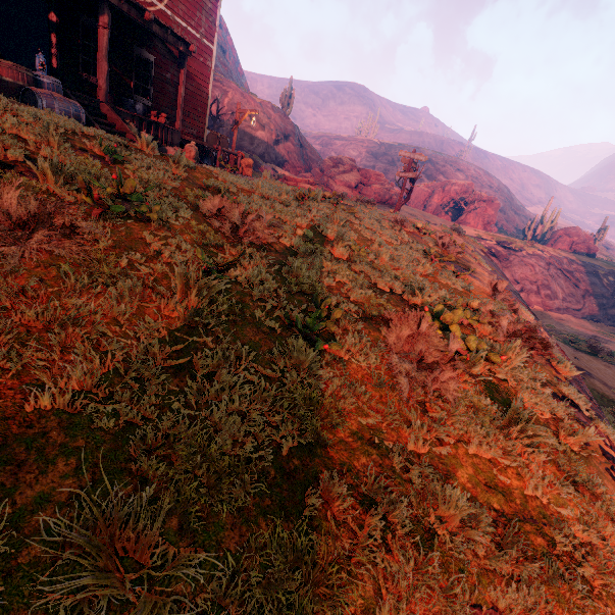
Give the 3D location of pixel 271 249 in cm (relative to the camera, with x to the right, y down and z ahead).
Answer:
(-62, -100, 562)

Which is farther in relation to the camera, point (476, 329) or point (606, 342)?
point (606, 342)

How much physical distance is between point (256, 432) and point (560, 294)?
37.3 m

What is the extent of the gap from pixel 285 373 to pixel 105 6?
11843 mm

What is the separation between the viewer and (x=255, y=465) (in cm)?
224

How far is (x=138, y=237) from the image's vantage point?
13.6 ft

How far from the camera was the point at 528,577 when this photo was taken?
7.96ft

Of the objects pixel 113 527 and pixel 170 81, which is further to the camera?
pixel 170 81

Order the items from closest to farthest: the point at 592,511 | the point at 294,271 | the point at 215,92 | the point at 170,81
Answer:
1. the point at 592,511
2. the point at 294,271
3. the point at 170,81
4. the point at 215,92

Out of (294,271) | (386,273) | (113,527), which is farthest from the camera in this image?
(386,273)

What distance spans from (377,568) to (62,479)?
1.90 meters

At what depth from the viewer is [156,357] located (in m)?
2.71

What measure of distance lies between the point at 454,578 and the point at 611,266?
4598 cm

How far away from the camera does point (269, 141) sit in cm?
3221

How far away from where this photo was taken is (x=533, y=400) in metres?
4.28

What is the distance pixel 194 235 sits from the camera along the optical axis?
15.4 ft

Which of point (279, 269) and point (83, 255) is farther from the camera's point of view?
point (279, 269)

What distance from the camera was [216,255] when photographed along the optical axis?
15.1 ft

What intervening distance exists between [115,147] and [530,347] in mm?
7890

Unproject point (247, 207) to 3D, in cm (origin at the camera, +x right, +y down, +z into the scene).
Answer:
(-109, -180, 591)

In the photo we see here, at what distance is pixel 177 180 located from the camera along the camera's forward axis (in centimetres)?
618

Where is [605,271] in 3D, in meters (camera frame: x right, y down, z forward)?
(30.72, -3.67, 34.08)

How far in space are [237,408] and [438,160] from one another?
2750 inches
